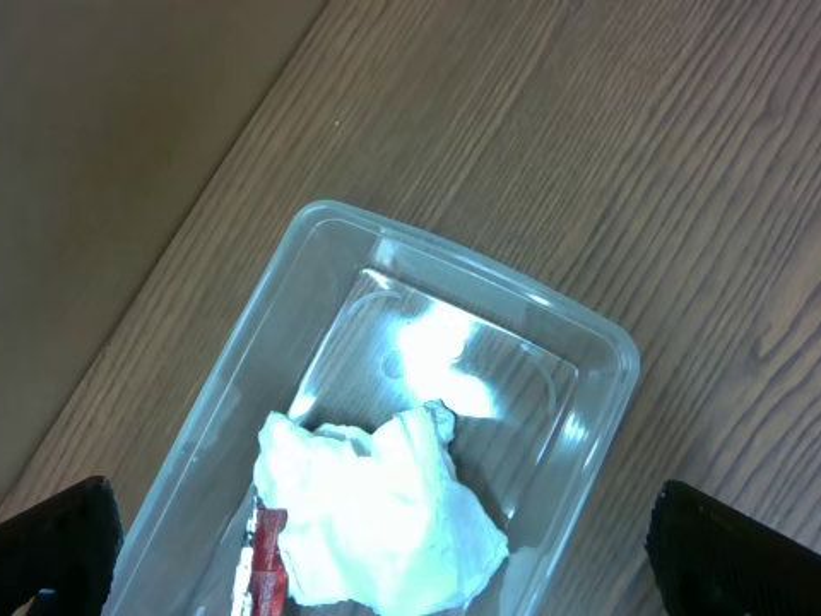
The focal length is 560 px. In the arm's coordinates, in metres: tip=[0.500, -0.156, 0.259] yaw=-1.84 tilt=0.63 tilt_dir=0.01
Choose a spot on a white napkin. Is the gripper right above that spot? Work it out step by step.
White napkin: at (392, 539)
Going straight down, the gripper lands at: (465, 433)
Error right in the image ≈ -0.040 m
Error up in the image ≈ -0.058 m
Image right, in the arm's axes = (cos(yaw), sin(yaw)) = (cos(-1.84), sin(-1.84)) = (-0.266, -0.964)
Image up, in the arm's axes = (-sin(yaw), cos(yaw)) = (0.964, -0.266)
Move = error right · image right + error up · image up = -0.040 · (-0.266, -0.964) + (-0.058) · (0.964, -0.266) = (-0.045, 0.054) m
Target = tip + move = (0.500, -0.156) + (-0.045, 0.054) = (0.455, -0.102) m
Distance to move = √((-0.045)² + 0.054²) = 0.070 m
Lined up (within 0.02 m)? 0.070 ≥ 0.02, so no
